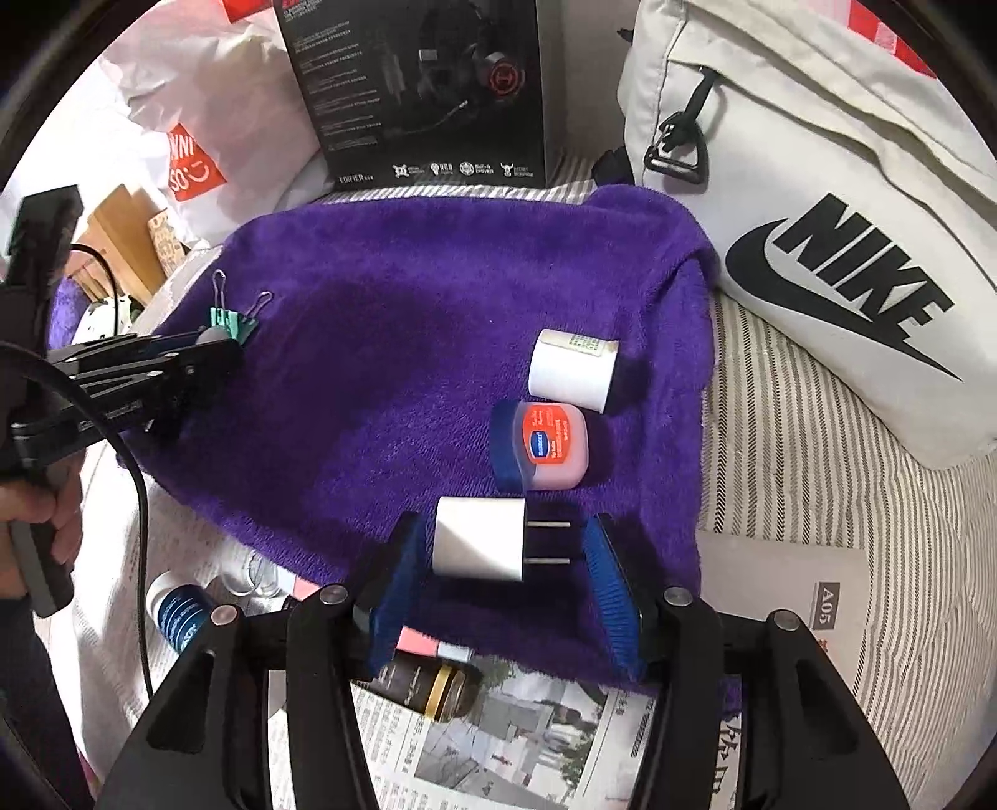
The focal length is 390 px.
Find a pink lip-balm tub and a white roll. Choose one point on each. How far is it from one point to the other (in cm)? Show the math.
Pink lip-balm tub: at (538, 442), depth ~ 13.5 cm
White roll: at (569, 367), depth ~ 14.2 cm
Difference in the image plane ~ 3.1 cm
Depth difference = 14.2 - 13.5 = 0.7 cm
Distance = sqrt(difference in the image plane**2 + depth difference**2) = sqrt(3.1**2 + 0.7**2) = 3.2 cm
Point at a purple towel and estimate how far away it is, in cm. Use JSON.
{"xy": [406, 316], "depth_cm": 19.9}
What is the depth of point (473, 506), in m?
0.120
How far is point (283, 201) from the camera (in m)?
0.285
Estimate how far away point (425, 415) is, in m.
0.168
